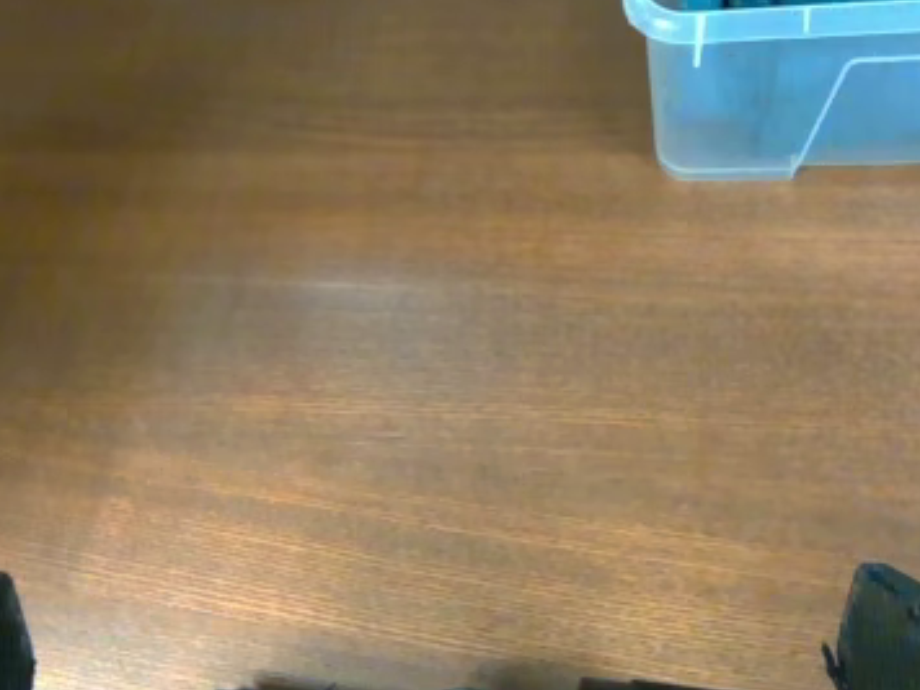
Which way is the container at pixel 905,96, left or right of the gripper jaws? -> right
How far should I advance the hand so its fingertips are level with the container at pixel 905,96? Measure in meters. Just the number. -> 0.308
